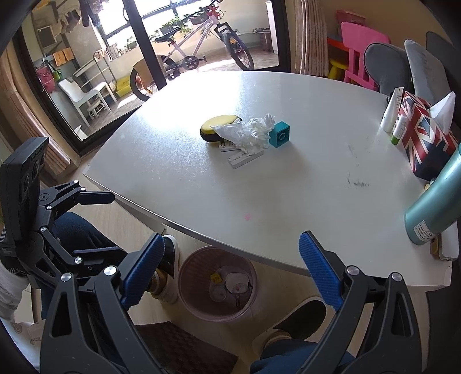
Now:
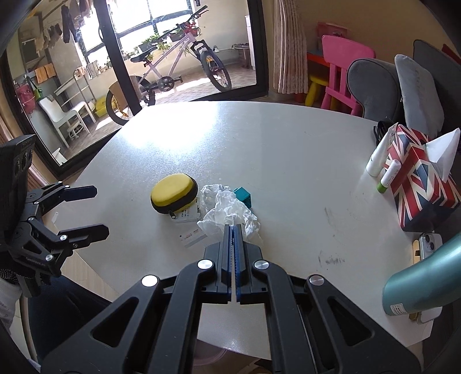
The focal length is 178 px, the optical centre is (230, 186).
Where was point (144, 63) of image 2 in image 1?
[168, 43]
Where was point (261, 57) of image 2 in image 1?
[283, 40]
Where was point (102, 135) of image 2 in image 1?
[124, 112]
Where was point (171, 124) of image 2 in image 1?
[208, 86]
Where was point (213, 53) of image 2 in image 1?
[236, 36]
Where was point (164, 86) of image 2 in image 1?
[189, 65]
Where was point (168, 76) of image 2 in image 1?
[192, 55]
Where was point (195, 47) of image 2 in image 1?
[218, 29]
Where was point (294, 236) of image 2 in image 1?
[326, 162]
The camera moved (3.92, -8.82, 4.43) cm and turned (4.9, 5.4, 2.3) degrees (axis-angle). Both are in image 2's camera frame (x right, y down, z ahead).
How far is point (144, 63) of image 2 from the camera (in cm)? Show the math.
Match in image 1: (168, 43)
Lens distortion: too large to triangulate
Depth ≈ 114.1 cm
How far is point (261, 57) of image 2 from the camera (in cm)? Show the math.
Match in image 1: (283, 40)
Lens distortion: too large to triangulate
Depth ≈ 118.0 cm
